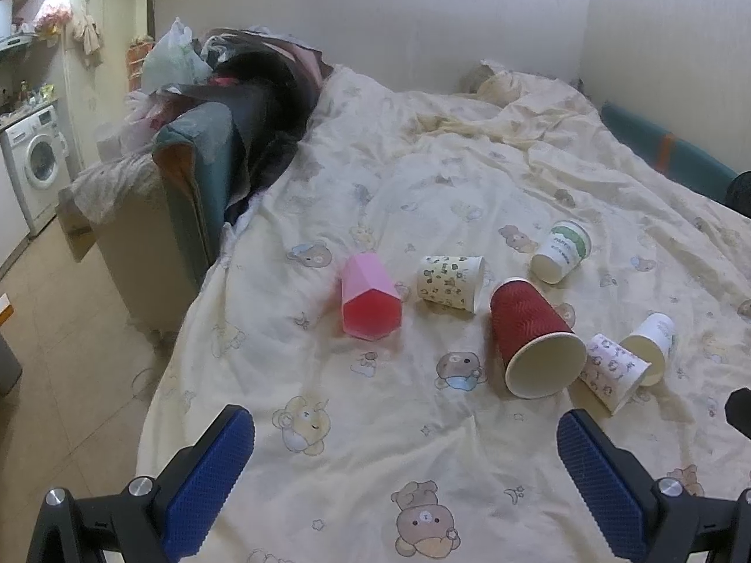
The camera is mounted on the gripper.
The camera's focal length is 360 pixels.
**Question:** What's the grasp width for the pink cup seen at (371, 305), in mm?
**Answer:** Around 58 millimeters, I'd say.

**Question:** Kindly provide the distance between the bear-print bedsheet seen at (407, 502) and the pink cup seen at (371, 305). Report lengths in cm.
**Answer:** Best guess: 19.2 centimeters.

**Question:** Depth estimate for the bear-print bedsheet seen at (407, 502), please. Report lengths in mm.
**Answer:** 257 millimeters, roughly.

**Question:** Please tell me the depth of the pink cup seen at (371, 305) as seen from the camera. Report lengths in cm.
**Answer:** 36.1 centimeters.

